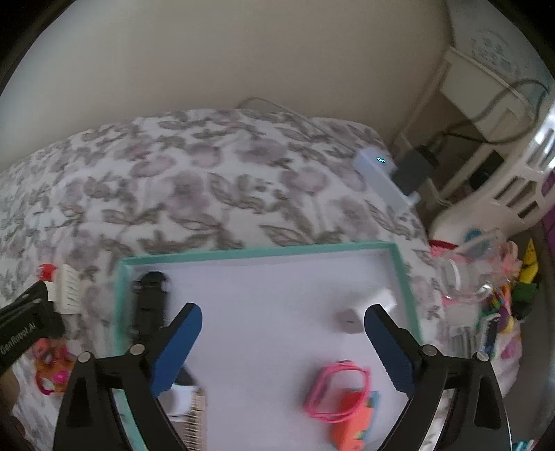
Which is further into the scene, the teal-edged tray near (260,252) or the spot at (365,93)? the spot at (365,93)
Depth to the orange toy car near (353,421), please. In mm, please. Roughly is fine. 135 mm
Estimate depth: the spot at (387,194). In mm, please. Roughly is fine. 281 mm
